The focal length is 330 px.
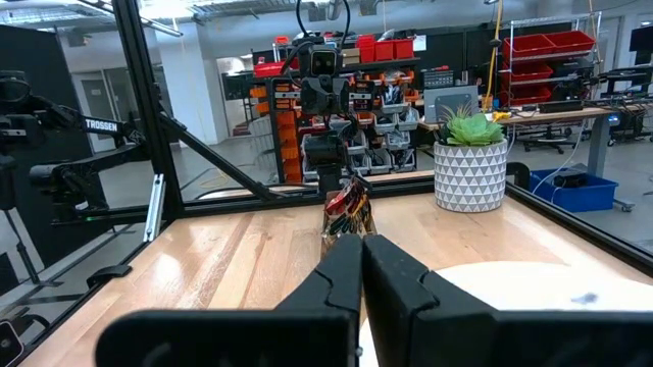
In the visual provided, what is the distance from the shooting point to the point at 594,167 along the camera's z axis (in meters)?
2.638

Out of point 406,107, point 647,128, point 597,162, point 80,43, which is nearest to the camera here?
point 406,107

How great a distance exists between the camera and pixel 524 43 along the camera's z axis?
12.913 feet

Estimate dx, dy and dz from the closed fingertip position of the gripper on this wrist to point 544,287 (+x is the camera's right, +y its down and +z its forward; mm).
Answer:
(241, 100, 268)

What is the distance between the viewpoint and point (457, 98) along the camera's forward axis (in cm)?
221.2

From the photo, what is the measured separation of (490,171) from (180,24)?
18.333 feet

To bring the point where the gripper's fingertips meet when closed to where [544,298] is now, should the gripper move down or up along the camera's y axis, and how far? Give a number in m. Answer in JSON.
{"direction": "down", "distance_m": 0.106}

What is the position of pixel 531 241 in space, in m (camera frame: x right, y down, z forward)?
(0.305, 0.083, 0.490)

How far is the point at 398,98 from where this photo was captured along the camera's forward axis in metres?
2.171

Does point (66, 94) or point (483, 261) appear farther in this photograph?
point (66, 94)

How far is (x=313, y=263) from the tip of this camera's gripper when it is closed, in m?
0.397

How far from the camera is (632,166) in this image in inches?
124.89

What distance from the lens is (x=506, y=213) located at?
1.949 feet

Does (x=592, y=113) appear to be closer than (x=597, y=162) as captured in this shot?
Yes

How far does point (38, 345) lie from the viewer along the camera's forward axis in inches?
14.82

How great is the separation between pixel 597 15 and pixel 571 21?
0.307 m

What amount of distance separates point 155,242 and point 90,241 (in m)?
2.698

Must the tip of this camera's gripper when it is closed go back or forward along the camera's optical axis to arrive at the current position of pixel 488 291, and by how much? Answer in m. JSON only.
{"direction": "forward", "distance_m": 0.274}

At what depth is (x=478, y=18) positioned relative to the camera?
466.7cm

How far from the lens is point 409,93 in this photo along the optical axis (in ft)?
7.281

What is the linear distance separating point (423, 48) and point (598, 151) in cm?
233.8

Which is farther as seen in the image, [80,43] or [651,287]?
[80,43]

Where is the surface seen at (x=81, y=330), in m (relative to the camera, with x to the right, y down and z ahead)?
(-0.299, 0.175, 0.394)

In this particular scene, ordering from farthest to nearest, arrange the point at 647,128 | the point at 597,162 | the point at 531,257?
the point at 647,128, the point at 597,162, the point at 531,257

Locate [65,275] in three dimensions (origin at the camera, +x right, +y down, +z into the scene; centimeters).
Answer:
(-197.3, 67.5, 244.4)

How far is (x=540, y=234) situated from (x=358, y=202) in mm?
297

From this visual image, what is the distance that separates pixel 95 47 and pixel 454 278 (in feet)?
18.486
